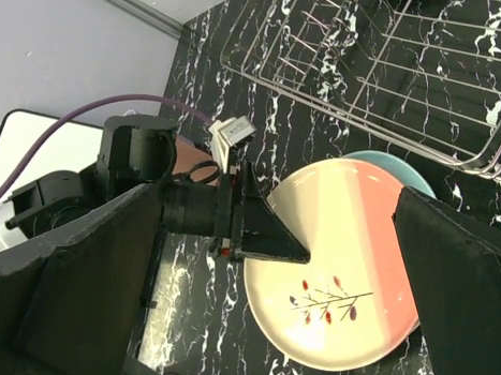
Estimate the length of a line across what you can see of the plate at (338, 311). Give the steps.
Physical size ≈ 19.8 cm
Edges: (315, 164), (339, 370)
Size in the image = sqrt((339 - 315)^2 + (370 - 164)^2) = 207 px
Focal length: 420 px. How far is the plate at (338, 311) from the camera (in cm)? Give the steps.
Distance from the camera = focal length * physical size / size in the image = 420 * 19.8 / 207 = 40.2 cm
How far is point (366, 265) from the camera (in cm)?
40.7
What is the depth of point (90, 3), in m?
0.881
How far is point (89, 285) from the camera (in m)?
0.098
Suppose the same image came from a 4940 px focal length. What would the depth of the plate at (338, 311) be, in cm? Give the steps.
Distance from the camera = focal length * physical size / size in the image = 4940 * 19.8 / 207 = 472.5 cm
